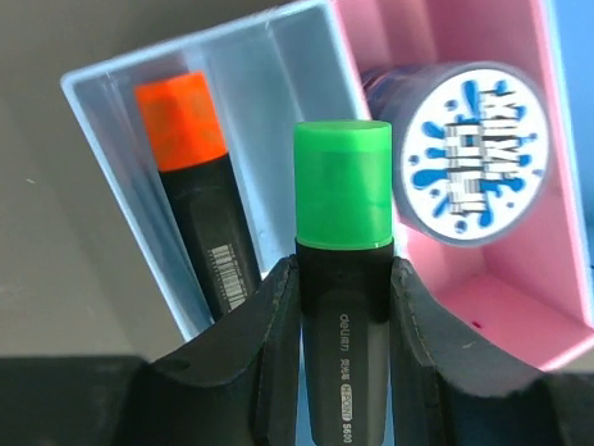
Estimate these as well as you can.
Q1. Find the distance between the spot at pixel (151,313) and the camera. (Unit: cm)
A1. 22 cm

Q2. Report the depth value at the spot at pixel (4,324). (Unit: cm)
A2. 21 cm

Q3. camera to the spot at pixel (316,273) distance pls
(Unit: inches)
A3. 5 in

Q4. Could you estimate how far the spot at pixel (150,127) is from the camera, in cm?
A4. 19 cm

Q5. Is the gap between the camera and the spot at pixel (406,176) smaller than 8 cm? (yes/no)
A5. no

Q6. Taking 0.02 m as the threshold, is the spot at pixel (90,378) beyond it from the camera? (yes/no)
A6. yes

